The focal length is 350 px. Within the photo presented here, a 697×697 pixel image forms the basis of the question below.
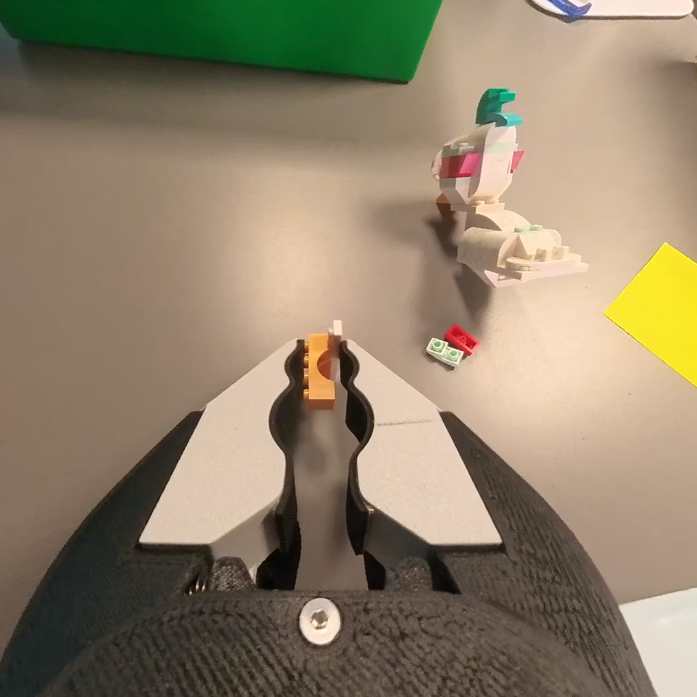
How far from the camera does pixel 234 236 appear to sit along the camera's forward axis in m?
0.190

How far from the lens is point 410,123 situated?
0.826 feet

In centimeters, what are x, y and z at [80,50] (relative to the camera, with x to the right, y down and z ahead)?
(-17.7, -19.3, 23.4)

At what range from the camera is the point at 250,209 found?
0.199m

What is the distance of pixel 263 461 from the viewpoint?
0.254 feet

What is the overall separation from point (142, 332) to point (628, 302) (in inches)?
10.08

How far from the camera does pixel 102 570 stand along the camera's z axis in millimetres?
54

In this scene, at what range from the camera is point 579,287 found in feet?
0.693

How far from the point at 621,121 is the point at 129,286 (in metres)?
0.352

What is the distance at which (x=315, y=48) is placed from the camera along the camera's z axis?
0.244 m

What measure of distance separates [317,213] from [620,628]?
20.2 cm

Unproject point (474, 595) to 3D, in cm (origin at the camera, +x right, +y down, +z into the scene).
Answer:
(2.0, 3.9, 5.5)

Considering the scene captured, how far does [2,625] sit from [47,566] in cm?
2.0

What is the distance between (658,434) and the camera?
0.178m

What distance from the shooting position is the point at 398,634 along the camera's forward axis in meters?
0.046

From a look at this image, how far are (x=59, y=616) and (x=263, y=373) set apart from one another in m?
0.072

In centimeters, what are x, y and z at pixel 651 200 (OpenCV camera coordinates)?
(19.3, -9.4, 25.3)
